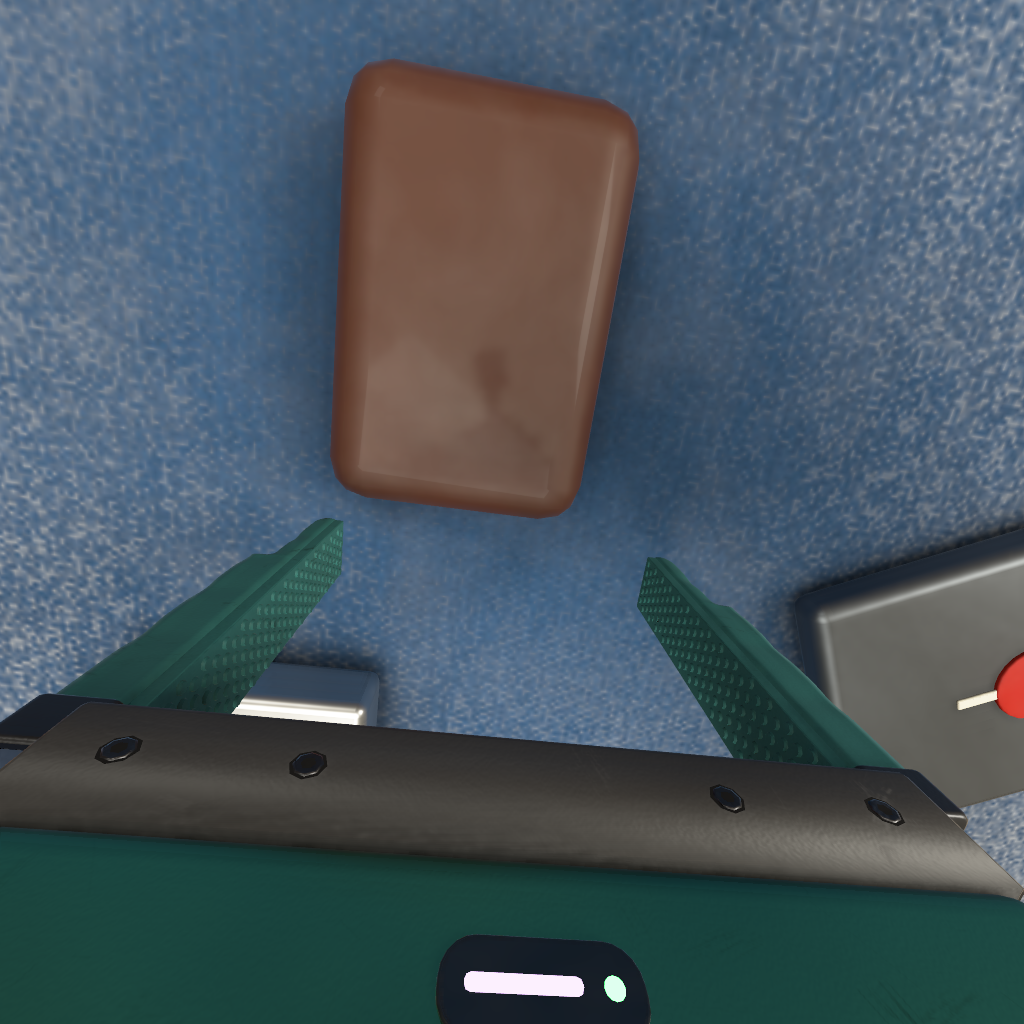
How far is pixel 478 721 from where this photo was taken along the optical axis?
0.279 metres

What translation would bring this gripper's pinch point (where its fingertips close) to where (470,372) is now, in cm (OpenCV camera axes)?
(-0.9, -7.6, -2.3)

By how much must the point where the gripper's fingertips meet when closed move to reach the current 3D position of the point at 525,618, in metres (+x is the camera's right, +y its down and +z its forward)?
(0.014, 0.035, 0.056)

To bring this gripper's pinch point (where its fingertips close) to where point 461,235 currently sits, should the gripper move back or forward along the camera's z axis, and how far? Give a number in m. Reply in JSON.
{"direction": "back", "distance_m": 0.036}

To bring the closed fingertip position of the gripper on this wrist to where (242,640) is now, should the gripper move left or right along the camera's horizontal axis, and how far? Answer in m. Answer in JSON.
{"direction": "left", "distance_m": 0.060}

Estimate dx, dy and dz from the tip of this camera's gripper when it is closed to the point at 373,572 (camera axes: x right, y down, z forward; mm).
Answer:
(-65, 9, 45)

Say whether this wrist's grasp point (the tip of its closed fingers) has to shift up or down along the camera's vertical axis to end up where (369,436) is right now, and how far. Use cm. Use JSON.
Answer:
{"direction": "up", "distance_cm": 5.2}

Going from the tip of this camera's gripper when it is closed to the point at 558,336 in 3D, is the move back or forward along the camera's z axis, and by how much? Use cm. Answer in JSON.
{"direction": "back", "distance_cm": 2.5}

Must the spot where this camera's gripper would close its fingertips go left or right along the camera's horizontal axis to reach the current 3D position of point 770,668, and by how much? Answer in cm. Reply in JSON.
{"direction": "right", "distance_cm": 7.5}

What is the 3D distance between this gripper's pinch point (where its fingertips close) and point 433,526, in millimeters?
54

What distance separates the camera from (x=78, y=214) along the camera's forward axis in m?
0.203

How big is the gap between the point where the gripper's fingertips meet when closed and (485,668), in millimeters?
91

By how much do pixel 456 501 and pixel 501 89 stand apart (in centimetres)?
14.5

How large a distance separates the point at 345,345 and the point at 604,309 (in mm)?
100

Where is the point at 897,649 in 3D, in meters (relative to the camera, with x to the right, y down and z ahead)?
(0.200, 0.071, 0.250)

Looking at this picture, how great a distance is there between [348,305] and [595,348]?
0.310 feet

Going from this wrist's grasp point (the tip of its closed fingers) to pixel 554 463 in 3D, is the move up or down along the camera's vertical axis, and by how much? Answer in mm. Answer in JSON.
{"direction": "up", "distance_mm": 42}

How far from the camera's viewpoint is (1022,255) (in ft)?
0.731

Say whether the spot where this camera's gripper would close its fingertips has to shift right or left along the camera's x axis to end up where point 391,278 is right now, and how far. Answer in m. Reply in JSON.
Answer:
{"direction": "left", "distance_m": 0.037}

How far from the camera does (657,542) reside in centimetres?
25.4
